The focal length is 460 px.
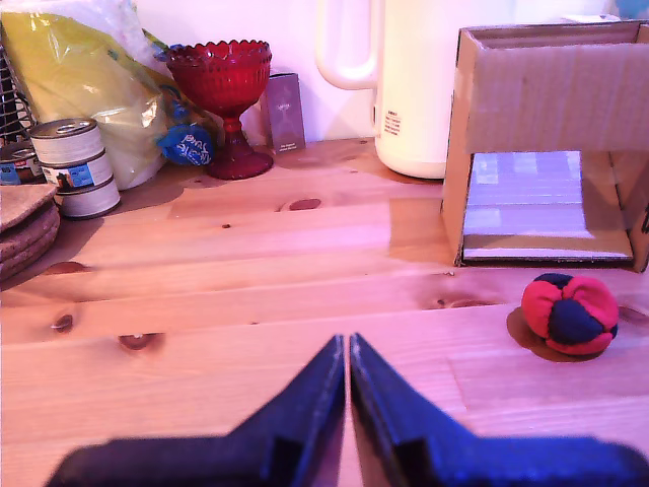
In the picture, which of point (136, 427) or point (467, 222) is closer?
point (136, 427)

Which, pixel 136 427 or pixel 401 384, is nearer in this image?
pixel 401 384

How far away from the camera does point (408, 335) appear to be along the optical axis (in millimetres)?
327

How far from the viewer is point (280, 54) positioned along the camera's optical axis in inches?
25.64

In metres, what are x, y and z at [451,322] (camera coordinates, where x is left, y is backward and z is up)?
(-0.091, -0.335, -0.055)

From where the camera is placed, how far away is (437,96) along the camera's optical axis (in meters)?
0.493

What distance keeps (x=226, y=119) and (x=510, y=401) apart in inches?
18.62

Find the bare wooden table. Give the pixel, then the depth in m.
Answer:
(224, 305), 0.373 m

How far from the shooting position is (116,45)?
1.672 feet

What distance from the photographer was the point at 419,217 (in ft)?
1.545

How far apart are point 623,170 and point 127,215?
1.641 feet

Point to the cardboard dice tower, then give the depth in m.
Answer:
(553, 96), 0.311 m

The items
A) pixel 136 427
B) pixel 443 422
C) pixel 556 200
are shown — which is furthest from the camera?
pixel 556 200

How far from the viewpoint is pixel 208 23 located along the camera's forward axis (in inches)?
24.66

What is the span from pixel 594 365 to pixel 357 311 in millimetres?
161

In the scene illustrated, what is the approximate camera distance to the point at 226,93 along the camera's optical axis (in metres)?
0.543

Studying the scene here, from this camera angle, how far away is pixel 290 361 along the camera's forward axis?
1.034ft

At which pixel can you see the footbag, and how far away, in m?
(570, 314), 0.289 m

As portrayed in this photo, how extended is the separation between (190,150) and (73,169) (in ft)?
0.484

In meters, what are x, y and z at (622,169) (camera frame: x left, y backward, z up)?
(-0.251, -0.391, 0.066)
